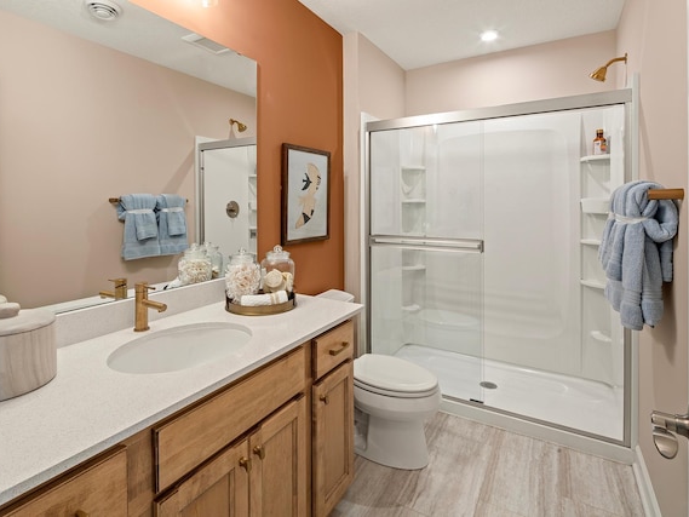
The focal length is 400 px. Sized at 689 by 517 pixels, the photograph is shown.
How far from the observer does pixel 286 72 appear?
7.42ft

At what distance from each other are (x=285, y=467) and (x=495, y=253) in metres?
2.40

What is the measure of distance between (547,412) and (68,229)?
267cm

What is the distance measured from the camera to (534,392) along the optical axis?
274 centimetres

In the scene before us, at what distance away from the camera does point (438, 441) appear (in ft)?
7.57

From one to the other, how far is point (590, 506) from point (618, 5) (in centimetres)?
273

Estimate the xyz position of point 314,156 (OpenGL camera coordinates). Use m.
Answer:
(-0.19, 0.63, -2.48)

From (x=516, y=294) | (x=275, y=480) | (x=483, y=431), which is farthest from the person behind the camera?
(x=516, y=294)

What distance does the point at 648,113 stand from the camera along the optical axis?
1.83 metres

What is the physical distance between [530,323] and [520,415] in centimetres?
84

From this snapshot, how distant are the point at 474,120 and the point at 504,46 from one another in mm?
953

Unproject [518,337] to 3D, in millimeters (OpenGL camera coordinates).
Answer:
(1328, -601, -3096)

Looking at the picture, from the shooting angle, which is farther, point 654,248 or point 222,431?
point 654,248

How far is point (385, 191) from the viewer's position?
2.89 m

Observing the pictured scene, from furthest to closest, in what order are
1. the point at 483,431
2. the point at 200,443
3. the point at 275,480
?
the point at 483,431 > the point at 275,480 > the point at 200,443

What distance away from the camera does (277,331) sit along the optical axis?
4.70 ft

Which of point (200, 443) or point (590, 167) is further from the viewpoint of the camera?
point (590, 167)

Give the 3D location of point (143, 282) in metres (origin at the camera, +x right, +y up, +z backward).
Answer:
(-0.77, -0.09, -1.50)

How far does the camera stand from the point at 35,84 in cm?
116

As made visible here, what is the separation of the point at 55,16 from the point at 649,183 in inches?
80.5

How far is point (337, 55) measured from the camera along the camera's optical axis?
271 centimetres

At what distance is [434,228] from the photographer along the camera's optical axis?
2.75 meters

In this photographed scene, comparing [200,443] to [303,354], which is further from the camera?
[303,354]
